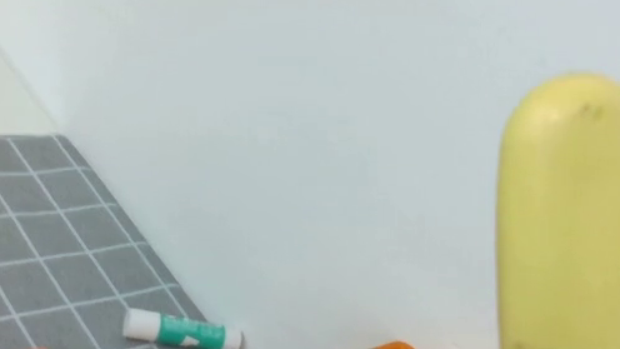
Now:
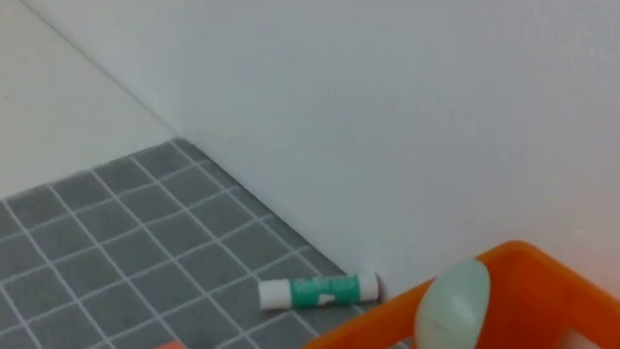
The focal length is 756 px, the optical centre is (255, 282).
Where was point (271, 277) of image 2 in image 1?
[139, 305]
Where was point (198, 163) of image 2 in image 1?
[79, 167]
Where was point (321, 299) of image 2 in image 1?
[186, 341]
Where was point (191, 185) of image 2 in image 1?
[69, 189]
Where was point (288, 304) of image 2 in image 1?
[153, 337]
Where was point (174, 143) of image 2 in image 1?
[57, 139]
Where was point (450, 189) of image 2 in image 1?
[347, 277]
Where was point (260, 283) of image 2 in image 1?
[129, 309]
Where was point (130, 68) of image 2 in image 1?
[27, 47]
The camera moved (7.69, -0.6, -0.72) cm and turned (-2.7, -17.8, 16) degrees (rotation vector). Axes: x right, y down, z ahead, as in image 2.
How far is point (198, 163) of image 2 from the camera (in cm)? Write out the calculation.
Same point in image 1: (79, 167)
Lens distortion: small
Without the rotation = (79, 167) rotated by (2.7, 17.8, -16) degrees = (285, 154)
Shift in x = 285 - 198 = 87 px
Pixels from centre = 285 - 255 = 30 px
Depth = (focal length * move right - pixels from centre * move ahead) / shift = (756 * 7.69 - 30 * (-0.72)) / 87 = (5813.64 - (-21.6)) / 87 = 5835.24 / 87 = 67.1 cm
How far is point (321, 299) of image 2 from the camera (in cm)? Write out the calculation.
Same point in image 1: (186, 341)
Lens distortion: small
Without the rotation = (186, 341) rotated by (2.7, 17.8, -16) degrees = (435, 290)
Shift in x = 435 - 321 = 114 px
Pixels from centre = 435 - 255 = 180 px
Depth = (focal length * move right - pixels from centre * move ahead) / shift = (756 * 7.69 - 180 * (-0.72)) / 114 = (5813.64 - (-129.6)) / 114 = 5943.24 / 114 = 52.1 cm
